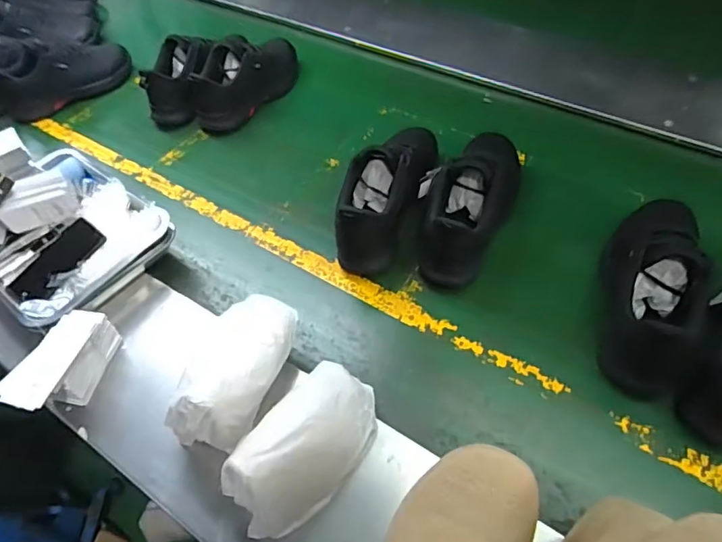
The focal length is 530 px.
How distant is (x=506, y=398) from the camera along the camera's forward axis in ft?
2.382

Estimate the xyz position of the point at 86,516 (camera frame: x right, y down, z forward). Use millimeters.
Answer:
(-625, 560, 1200)

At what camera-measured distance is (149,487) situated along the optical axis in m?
0.665

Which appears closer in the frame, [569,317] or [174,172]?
[569,317]

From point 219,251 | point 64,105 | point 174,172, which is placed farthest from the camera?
point 64,105

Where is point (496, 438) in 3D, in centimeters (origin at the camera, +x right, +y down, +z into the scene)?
(17.7, 21.9, 68.8)

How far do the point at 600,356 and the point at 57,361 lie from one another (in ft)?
2.379

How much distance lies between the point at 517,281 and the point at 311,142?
0.527m

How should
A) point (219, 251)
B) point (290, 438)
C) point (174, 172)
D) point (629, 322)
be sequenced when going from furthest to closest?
point (174, 172)
point (219, 251)
point (629, 322)
point (290, 438)

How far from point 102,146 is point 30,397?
636 millimetres

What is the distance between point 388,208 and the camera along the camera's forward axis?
0.812 meters

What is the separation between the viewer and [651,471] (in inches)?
26.06

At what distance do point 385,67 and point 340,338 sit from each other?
67.9 cm

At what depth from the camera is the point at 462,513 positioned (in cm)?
41.1

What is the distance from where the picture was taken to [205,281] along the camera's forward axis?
88.4 cm

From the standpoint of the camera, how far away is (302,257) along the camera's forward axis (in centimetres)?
89.7

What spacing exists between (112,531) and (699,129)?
212.0 centimetres

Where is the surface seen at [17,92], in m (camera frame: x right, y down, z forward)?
(-0.765, -0.397, 1.173)

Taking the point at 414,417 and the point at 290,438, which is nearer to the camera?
the point at 290,438

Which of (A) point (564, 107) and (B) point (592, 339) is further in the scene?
(A) point (564, 107)

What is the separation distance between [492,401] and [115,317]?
1.930 ft

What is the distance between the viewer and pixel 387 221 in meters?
0.802

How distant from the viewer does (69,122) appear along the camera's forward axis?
1183 millimetres
